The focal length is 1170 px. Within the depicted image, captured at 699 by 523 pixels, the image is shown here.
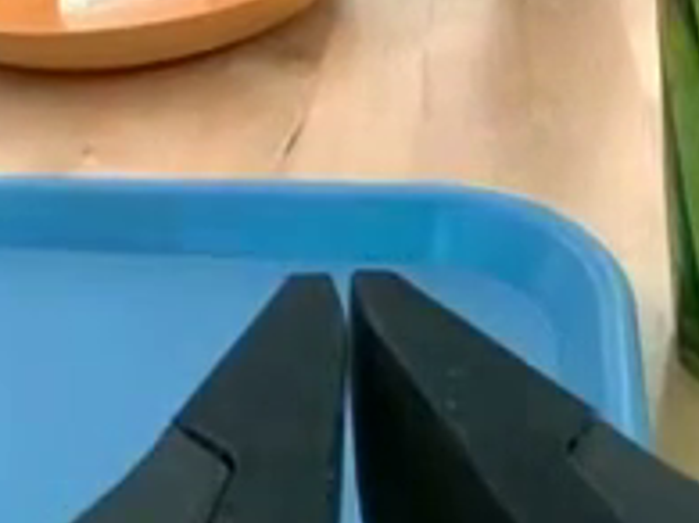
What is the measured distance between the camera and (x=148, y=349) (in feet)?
1.224

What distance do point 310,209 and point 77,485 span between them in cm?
13.1

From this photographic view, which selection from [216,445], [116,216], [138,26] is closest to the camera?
[216,445]

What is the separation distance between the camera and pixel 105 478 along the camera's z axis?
325mm

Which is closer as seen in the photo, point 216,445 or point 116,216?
point 216,445

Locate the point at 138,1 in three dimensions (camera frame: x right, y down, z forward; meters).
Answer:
(-0.120, -0.147, 0.643)

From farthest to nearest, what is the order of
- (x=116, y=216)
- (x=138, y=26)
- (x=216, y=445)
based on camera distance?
(x=138, y=26), (x=116, y=216), (x=216, y=445)

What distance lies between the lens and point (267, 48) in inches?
22.56

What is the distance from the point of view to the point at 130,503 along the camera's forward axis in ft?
0.216

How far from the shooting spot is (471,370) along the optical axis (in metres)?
0.087

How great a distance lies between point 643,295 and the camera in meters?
0.387

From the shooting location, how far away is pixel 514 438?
7.6cm

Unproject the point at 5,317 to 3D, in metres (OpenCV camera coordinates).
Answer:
(-0.118, 0.019, 0.393)

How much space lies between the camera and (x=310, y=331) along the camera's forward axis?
0.094 meters

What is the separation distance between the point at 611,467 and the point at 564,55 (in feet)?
1.613

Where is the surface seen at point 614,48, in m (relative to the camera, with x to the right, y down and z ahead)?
(0.121, -0.099, 0.546)

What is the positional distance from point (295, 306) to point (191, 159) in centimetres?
39.3

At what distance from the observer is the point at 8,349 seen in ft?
1.237

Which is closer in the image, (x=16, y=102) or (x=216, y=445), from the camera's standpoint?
(x=216, y=445)

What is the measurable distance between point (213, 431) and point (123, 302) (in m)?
0.327

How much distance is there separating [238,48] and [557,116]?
0.169m

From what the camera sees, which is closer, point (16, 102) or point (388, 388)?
point (388, 388)

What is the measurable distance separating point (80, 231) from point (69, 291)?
0.096ft
